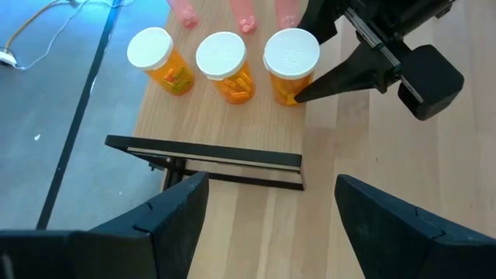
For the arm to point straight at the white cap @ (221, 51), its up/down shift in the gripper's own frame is 5.5 centimetres up.
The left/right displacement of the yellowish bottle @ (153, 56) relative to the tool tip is 10.5 centimetres left.
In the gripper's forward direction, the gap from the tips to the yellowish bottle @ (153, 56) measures 16.2 centimetres.
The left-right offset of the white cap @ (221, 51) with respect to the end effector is 3.7 centimetres left.
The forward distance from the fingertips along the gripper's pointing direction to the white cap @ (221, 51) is 14.5 centimetres.
